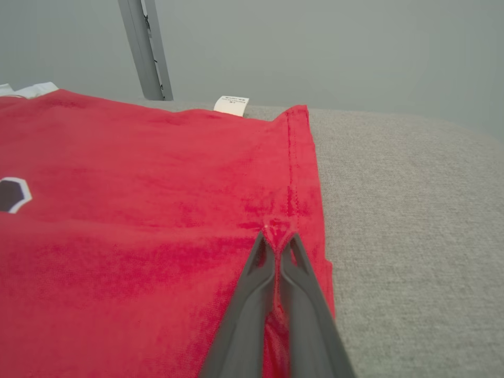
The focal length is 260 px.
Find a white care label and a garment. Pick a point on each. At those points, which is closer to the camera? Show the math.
White care label: at (231, 105), depth ≈ 22.9 cm
Garment: at (126, 193), depth ≈ 12.8 cm
Depths: 12.8 < 22.9
Closer: garment
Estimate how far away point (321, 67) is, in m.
0.501
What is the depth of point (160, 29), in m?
0.467
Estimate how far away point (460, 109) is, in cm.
54.0
